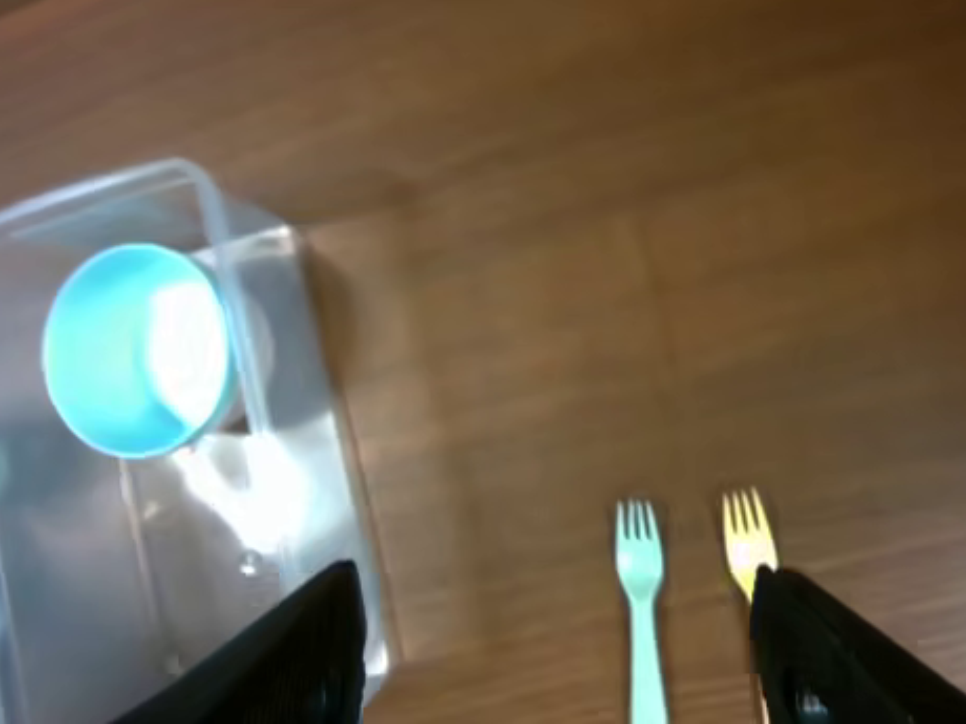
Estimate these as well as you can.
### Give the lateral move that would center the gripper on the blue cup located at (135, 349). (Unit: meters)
0.273m left

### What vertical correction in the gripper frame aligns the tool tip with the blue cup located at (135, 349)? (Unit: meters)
0.105m down

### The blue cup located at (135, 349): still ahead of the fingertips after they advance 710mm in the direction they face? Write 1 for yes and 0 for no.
0

